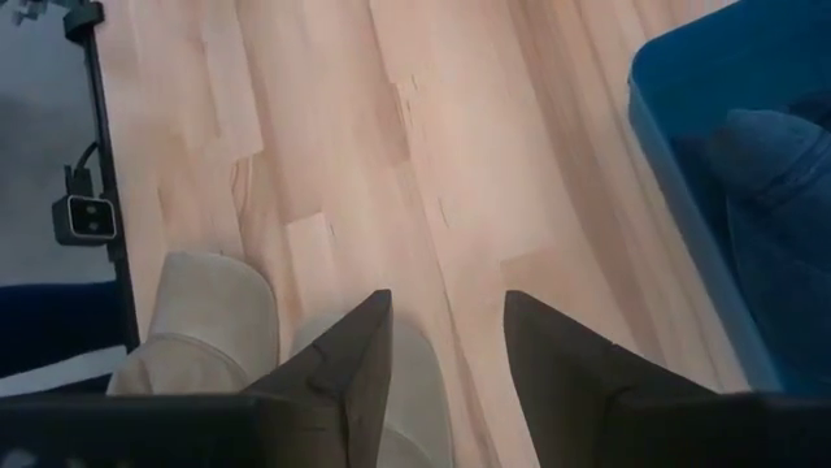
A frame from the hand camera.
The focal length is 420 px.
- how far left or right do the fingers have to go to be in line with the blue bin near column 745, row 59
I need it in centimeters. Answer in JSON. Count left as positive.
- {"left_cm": -21.9}
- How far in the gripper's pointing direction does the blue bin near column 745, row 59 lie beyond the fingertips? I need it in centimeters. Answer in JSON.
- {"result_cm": 21.8}
